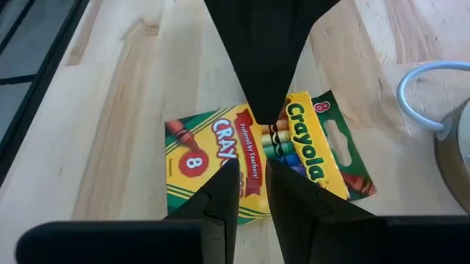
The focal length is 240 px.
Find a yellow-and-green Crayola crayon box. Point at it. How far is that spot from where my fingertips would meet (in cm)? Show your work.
Where the fingertips would meet: pixel (257, 170), depth ≈ 10.9 cm
Yellow-and-green Crayola crayon box: pixel (213, 136), depth ≈ 16.0 cm
Ahead = object depth - fingertip depth = 16.0 - 10.9 = 5.1 cm
Right of the fingertips ≈ -2.4 cm
Down from the fingertips ≈ -1.4 cm
Straight-line distance = sqrt(ahead^2 + right^2 + down^2) = sqrt(5.1^2 + (-2.4)^2 + (-1.4)^2) = 5.8 cm
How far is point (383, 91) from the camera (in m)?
0.156
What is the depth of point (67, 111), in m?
0.193
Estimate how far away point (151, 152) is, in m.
0.162
